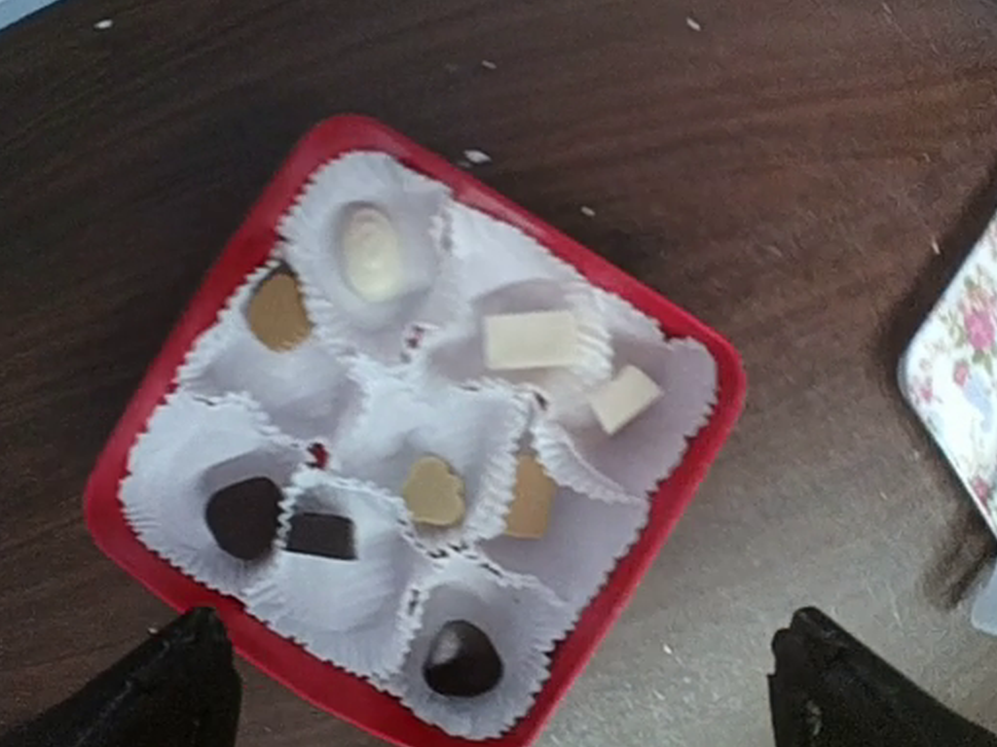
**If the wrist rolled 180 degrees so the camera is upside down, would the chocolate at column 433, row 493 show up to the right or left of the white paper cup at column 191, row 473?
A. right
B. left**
B. left

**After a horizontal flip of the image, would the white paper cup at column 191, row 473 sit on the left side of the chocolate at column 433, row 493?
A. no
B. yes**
A. no

